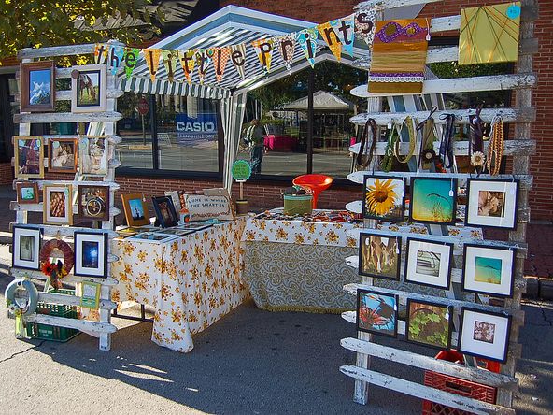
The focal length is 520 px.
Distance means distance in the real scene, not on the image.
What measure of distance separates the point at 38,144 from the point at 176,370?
2.28 m

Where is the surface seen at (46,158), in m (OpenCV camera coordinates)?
(-2.03, -0.43, 4.67)

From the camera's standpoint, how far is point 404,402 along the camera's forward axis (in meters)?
3.60

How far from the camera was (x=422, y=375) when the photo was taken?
4.02 metres

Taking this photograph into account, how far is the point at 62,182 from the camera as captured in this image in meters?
4.55

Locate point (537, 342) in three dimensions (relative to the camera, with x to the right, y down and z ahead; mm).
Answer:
(2330, 1204, 4647)

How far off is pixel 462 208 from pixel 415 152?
1474 mm

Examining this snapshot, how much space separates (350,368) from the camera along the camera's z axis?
3524mm

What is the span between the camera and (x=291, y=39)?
409cm

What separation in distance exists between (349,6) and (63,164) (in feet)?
21.8

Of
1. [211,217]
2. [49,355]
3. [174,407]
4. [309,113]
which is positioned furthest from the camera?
[309,113]

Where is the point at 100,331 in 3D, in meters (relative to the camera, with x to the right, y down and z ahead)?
(-1.48, 1.04, 4.42)

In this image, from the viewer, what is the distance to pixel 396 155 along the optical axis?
3.27 metres

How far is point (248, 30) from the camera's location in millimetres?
5149

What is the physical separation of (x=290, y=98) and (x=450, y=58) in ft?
23.5

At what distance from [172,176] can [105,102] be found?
23.2 feet

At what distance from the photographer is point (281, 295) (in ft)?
17.5

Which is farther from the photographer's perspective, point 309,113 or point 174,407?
point 309,113

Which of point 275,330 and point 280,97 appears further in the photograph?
point 280,97

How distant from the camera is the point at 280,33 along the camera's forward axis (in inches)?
191

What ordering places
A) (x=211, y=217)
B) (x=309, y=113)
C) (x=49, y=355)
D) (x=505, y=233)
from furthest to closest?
(x=309, y=113) → (x=505, y=233) → (x=211, y=217) → (x=49, y=355)

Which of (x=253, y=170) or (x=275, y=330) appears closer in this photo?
(x=275, y=330)

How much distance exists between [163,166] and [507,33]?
31.3 ft
